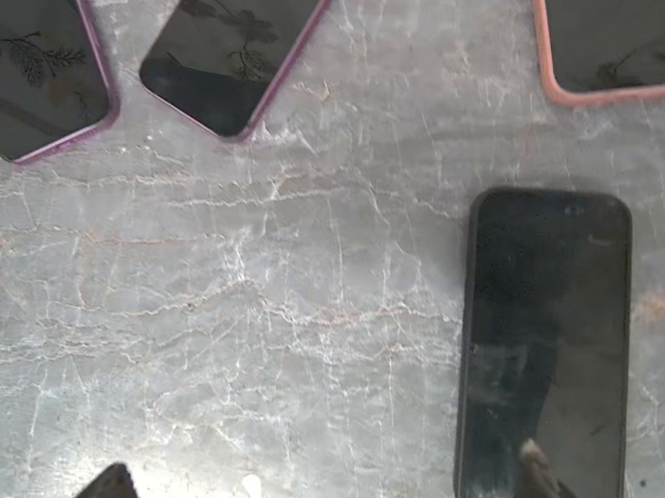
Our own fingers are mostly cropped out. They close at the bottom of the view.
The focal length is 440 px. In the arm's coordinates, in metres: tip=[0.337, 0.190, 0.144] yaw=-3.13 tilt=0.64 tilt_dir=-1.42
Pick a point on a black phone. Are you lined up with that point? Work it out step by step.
Black phone: at (545, 351)
Spot straight below the gripper: (343, 390)
Offset right in the image: about 0.095 m
Offset up in the image: about 0.019 m
Image right, in the arm's axes = (cos(yaw), sin(yaw)) = (cos(-3.13), sin(-3.13)) = (-1.000, -0.012)
Image up, in the arm's axes = (-sin(yaw), cos(yaw)) = (0.012, -1.000)
Move = offset right * image right + offset up * image up = 0.095 * (-1.000, -0.012) + 0.019 * (0.012, -1.000) = (-0.095, -0.020) m
Target = tip + move = (0.337, 0.190) + (-0.095, -0.020) = (0.242, 0.170) m
Distance to move = sqrt((-0.095)^2 + (-0.020)^2) = 0.097 m
Lined up (within 0.02 m)? 0.097 >= 0.02, so no
